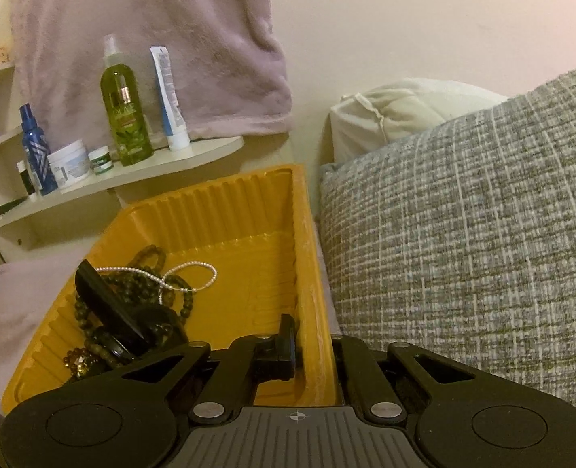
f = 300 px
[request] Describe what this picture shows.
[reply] A yellow open container holding black items, beaded strings and a white cord sits in front of a gripper, with a shelf of bottles behind it and a grey textured cushion to the right.
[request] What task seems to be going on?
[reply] The gripper seems to be handling the yellow container of small items.
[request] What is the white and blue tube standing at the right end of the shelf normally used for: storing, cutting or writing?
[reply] Storing
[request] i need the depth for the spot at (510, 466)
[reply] 3.0 centimetres
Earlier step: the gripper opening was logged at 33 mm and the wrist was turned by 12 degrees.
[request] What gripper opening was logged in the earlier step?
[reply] The gripper opening was logged at 33 mm.
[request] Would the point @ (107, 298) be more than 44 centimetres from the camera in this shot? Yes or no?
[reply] No
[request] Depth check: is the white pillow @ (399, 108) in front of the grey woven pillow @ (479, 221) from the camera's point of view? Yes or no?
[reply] No
